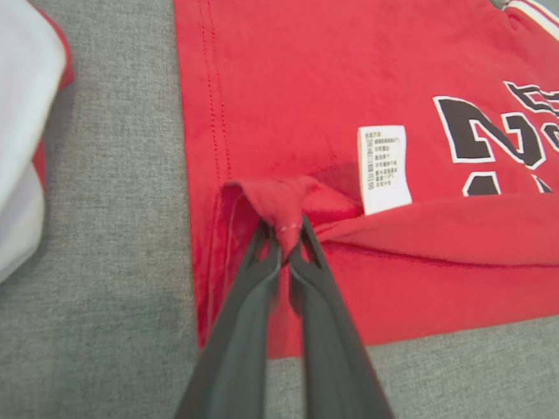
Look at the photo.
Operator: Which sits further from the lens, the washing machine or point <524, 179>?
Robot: I can't spot any washing machine.
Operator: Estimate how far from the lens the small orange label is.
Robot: No small orange label in view, so I can't say.
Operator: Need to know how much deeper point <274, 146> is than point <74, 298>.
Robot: By about 3.7 cm.
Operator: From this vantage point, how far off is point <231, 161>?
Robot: Estimated at 12.7 cm.
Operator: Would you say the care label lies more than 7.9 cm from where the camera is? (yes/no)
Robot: yes
